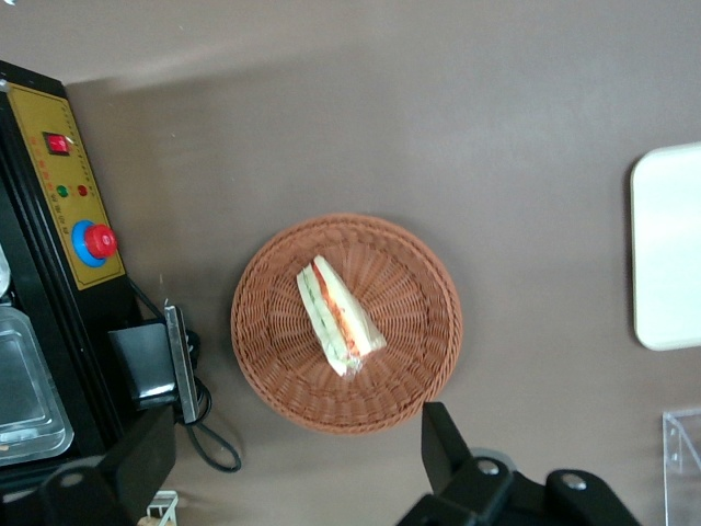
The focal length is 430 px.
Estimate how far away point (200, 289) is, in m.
0.589
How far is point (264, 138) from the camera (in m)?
0.548
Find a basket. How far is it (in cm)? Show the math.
Location: (390, 271)
Edge pixels: (231, 323), (461, 323)
Span in pixels = 461 - 231 = 230 px
Real span ≈ 29.0 cm
Depth = focal length × real span / span in pixels = 430 × 29.0 / 230 = 54.2 cm
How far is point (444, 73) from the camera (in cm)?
52.7
